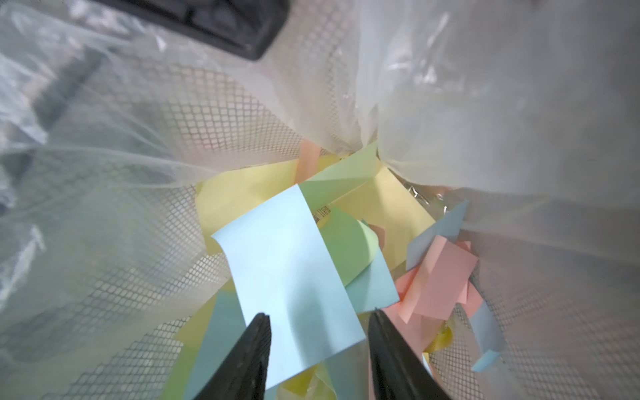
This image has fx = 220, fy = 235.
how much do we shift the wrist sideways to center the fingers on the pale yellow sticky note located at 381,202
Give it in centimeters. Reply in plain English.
For the fingers to line up with the pale yellow sticky note located at 381,202, the hand should shift 4.4 centimeters right.
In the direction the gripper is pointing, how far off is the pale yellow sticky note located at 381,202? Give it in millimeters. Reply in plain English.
The approach-axis offset between the TCP and the pale yellow sticky note located at 381,202 is 77 millimeters.
